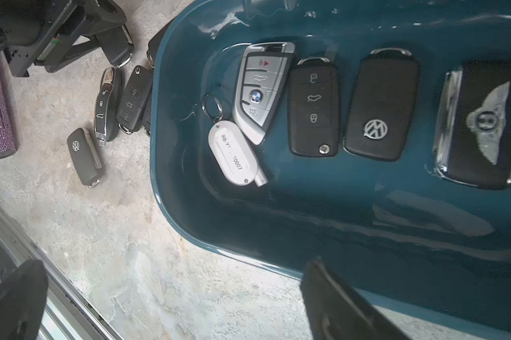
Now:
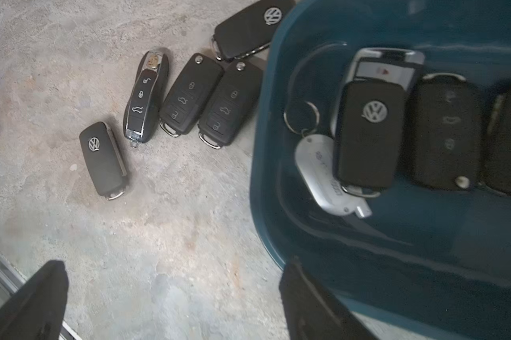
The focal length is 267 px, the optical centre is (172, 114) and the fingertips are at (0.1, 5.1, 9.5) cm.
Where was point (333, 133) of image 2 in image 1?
[234, 118]
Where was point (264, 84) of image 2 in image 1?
[154, 88]
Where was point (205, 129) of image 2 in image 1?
[147, 125]
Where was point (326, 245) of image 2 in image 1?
[235, 211]
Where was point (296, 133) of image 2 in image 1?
[211, 122]
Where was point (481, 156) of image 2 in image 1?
[340, 126]
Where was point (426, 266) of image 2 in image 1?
[309, 222]
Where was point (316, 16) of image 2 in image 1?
[193, 31]
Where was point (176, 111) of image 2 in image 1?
[126, 113]
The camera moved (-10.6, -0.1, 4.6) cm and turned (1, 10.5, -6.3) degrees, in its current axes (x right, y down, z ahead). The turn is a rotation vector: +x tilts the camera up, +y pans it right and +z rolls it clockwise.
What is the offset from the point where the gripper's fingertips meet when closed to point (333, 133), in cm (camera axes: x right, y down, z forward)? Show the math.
Same point in image 1: (234, 118)
Lens distortion: small
Corrected for the turn = (234, 118) rotated by (-1, -10.5, 6.3) degrees = (183, 126)
Shift in x = 183 - 333 = -150 px
Pixels from centre = 183 - 172 = 11 px
Depth = (focal length × move right - pixels from centre × move ahead) / shift = (267 × (-10.6) - 11 × 4.6) / (-150) = (-2830.2 - 50.6) / (-150) = -2880.8 / (-150) = 19.2 cm
Right of the camera = (x - centre x) × depth / focal length = (333 - 172) × 19.2 / 267 = 11.6 cm
Down from the camera = (y - centre y) × depth / focal length = (133 - 114) × 19.2 / 267 = 1.4 cm
Offset = (right, down, depth) - fingertips = (11.6, 1.4, 19.2) - (0.1, 5.1, 9.5) = (11.5, -3.7, 9.7) cm
If I closed now, would that point be between the fingertips? no
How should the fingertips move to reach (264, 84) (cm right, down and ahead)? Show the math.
Same point in image 1: (154, 88)
Lens distortion: small
Corrected for the turn = (154, 88) rotated by (-1, -10.5, 6.3) degrees = (107, 87)
Shift in x = 107 - 264 = -157 px
Pixels from centre = 107 - 172 = -65 px
Depth = (focal length × move right - pixels from centre × move ahead) / shift = (267 × (-10.6) - (-65) × 4.6) / (-157) = (-2830.2 - (-299)) / (-157) = -2531.2 / (-157) = 16.1 cm
Right of the camera = (x - centre x) × depth / focal length = (264 - 172) × 16.1 / 267 = 5.5 cm
Down from the camera = (y - centre y) × depth / focal length = (84 - 114) × 16.1 / 267 = -1.8 cm
Offset = (right, down, depth) - fingertips = (5.5, -1.8, 16.1) - (0.1, 5.1, 9.5) = (5.4, -6.9, 6.6) cm
If I closed now, would that point be between the fingertips? no
